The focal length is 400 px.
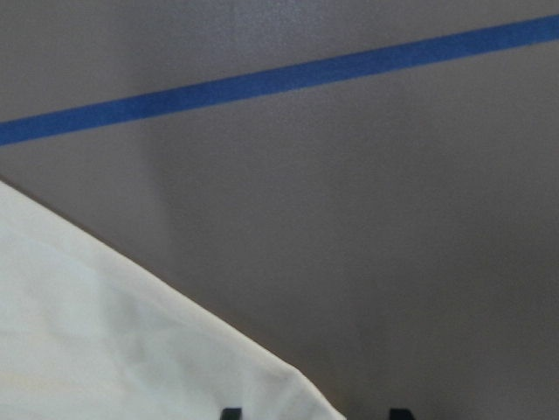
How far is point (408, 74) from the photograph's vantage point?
0.540 ft

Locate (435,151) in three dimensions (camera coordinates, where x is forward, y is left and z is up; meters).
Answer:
(0.163, -0.062, 0.023)

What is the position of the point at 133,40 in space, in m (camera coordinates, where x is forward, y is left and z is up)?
(0.172, 0.063, 0.072)

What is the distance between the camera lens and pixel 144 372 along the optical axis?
0.539 ft

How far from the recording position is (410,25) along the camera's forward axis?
6.51 inches

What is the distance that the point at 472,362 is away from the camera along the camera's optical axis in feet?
0.521

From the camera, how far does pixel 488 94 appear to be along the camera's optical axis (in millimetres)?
162

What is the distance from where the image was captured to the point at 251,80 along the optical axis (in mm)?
168

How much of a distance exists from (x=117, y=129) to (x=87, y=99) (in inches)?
0.74

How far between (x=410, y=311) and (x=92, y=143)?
0.149 m

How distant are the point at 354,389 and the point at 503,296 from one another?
70 mm

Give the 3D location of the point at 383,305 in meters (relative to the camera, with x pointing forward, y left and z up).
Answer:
(0.162, -0.041, -0.039)

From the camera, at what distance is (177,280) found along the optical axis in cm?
16.8

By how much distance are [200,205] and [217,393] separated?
7.6 cm

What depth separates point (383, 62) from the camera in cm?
16.5

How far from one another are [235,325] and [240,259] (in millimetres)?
27

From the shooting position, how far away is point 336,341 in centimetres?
16.2

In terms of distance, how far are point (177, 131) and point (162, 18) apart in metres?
0.049
